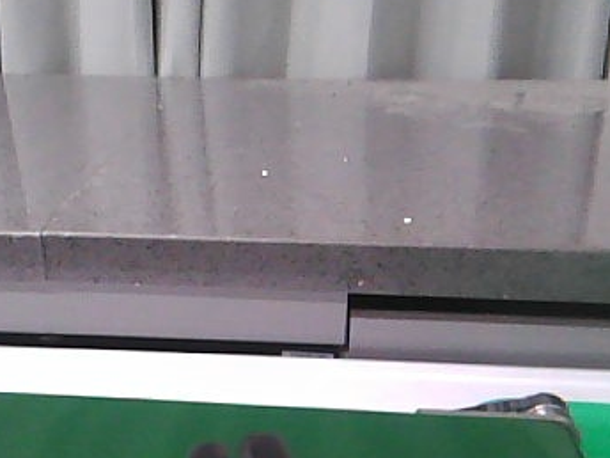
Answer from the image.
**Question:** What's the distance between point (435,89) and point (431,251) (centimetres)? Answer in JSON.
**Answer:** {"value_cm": 52.8}

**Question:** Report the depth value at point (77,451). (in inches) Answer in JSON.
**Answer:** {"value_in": 16.2}

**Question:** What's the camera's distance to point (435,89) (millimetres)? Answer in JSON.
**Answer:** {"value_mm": 1094}

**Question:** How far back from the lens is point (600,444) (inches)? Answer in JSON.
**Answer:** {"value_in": 20.8}

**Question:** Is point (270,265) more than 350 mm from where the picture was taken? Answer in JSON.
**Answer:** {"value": true}

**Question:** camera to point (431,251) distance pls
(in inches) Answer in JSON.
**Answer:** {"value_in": 23.8}

